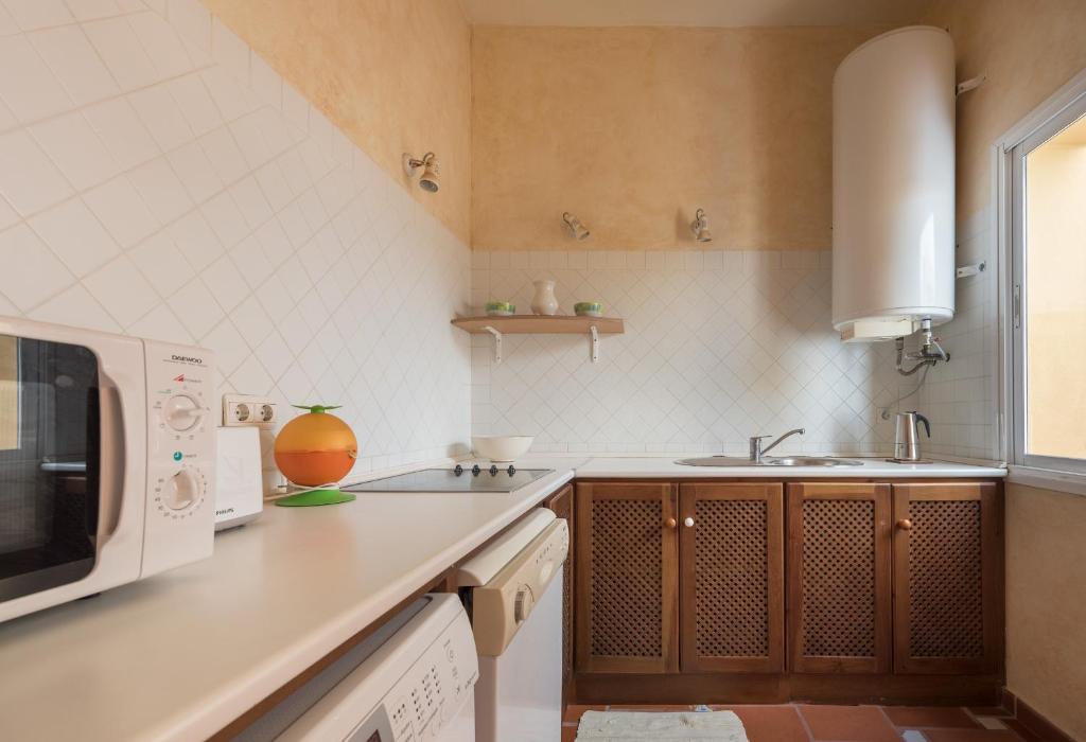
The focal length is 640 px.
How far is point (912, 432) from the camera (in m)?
2.621
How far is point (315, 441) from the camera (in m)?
1.357
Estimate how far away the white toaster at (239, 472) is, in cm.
107.3
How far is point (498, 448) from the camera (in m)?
2.578
